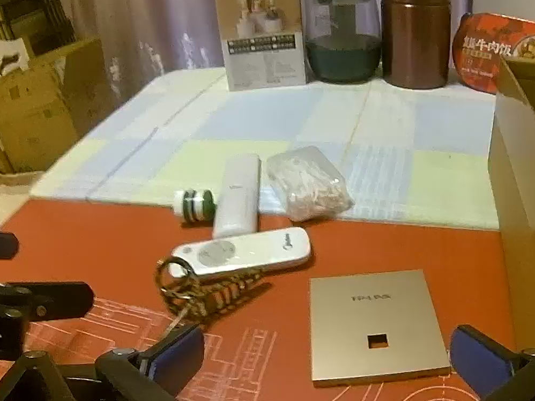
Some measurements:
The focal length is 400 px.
Query: If the wrist camera were aimed at the gold flat panel @ (377, 326), which way should it pan to aim at the braided lanyard @ (208, 288), right or left?
1) right
2) left
Result: 2)
Query: Is the strip of image to the left of the gold flat panel @ (377, 326) narrower than the strip to its right?
1) no
2) yes
Result: 1)
Query: If the brown canister @ (416, 26) slides right in the image, does the sideways gap between it and the small white-and-green spool @ (193, 205) get smaller?
1) yes
2) no
Result: 2)
Query: Suppose I mirror this picture across its vertical axis. Would the brown canister @ (416, 26) then appear on the right or left?
1) right
2) left
Result: 2)
